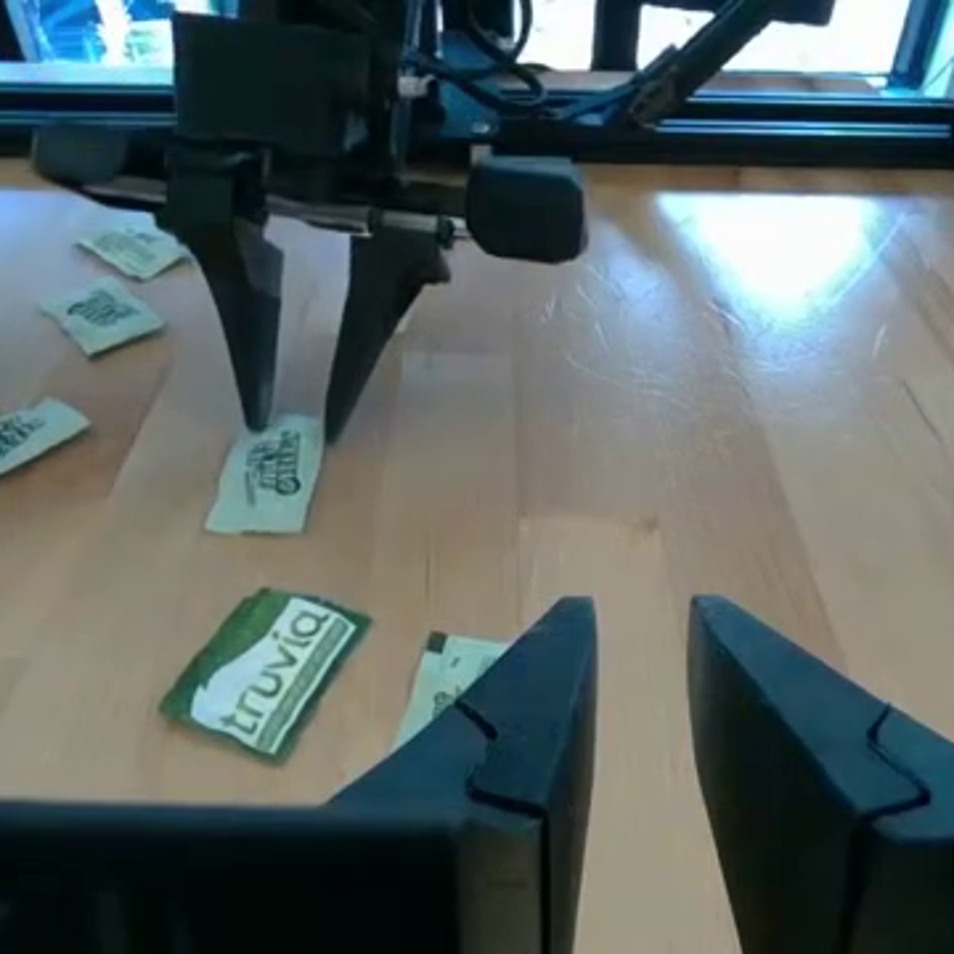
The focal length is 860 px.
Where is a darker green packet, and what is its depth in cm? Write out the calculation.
Position in the image: (263, 669)
Endpoints: (218, 736), (309, 596)
Apparent span = √((309 − 218)² + (736 − 596)²) = 167 px
Physical span ≈ 4.7 cm
Distance from the camera = focal length × physical span ÷ apparent span = 860 × 4.7 ÷ 167 = 24.2 cm
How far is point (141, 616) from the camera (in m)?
0.252
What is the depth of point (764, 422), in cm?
33.3
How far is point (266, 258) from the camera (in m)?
0.315
